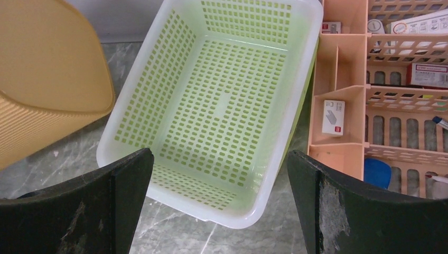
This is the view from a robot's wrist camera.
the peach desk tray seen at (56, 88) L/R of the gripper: left
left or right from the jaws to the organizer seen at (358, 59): right
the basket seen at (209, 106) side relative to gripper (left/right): left
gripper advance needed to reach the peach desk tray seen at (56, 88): 14.6 cm
